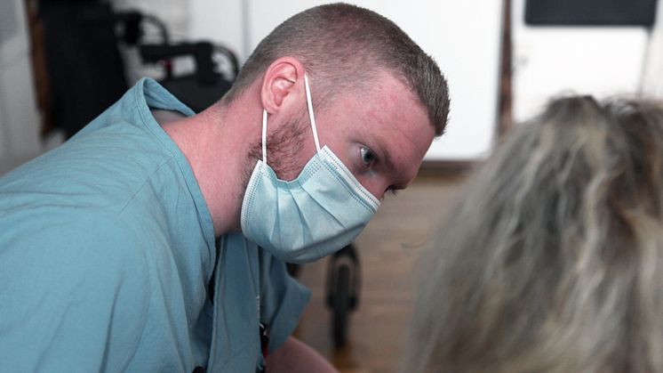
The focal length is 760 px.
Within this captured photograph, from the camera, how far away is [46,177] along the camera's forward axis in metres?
0.88

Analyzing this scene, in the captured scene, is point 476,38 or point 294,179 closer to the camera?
point 294,179

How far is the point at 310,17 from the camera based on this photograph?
3.71ft

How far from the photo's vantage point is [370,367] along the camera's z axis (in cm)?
231

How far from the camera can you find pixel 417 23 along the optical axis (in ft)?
12.6

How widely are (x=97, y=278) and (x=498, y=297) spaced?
1.52 ft

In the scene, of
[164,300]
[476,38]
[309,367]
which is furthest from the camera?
[476,38]

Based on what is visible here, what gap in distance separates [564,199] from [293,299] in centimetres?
88

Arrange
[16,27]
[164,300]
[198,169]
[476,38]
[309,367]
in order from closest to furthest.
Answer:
[164,300] → [198,169] → [309,367] → [16,27] → [476,38]

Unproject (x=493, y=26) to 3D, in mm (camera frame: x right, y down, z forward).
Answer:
(824, -812, 3855)

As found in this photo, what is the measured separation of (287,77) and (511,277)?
24.9 inches

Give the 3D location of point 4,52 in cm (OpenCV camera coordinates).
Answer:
(-137, -56, 319)

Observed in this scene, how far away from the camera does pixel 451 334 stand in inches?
20.5

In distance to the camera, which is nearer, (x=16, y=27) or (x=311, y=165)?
(x=311, y=165)

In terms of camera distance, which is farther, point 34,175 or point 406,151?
point 406,151

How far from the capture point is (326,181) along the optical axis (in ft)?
3.48

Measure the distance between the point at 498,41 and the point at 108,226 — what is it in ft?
11.0

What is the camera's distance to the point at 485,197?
1.72ft

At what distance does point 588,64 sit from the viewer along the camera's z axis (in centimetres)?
426

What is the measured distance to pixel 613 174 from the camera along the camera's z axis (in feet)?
1.59

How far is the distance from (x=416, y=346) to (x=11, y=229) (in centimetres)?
47

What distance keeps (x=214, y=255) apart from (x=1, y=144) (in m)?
2.49

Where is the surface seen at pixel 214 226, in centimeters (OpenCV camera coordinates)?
(-16, 6, 105)
